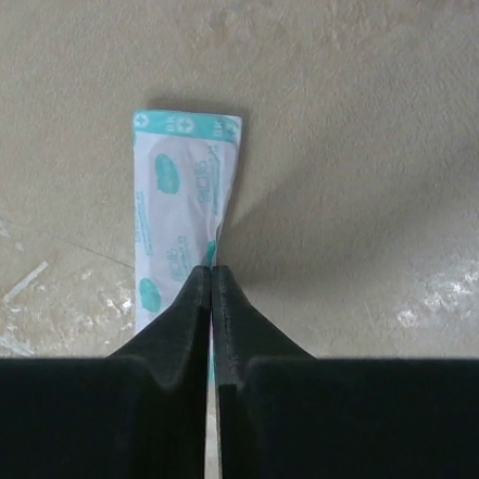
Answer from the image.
Query: What is the forward (approach-axis) distance from the jaw tips to the wipes bag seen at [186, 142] in inches? A rough figure will do.
Result: 1 in
Query: With a tolerance of 0.5 in, is the gripper pointed at the wipes bag? Write 1 for yes and 0 for no.
Result: 0
